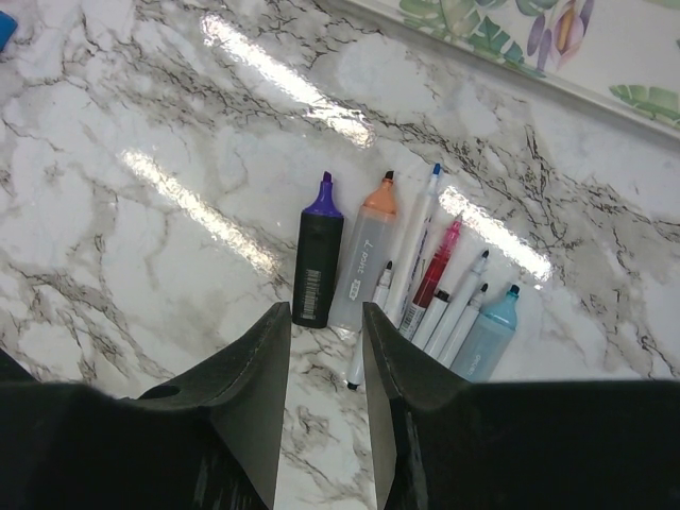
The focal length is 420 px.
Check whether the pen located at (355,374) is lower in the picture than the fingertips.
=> Yes.
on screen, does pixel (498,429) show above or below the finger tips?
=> Below.
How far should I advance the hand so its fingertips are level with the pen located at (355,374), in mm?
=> Roughly 36 millimeters.
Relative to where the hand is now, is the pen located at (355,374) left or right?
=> Right.
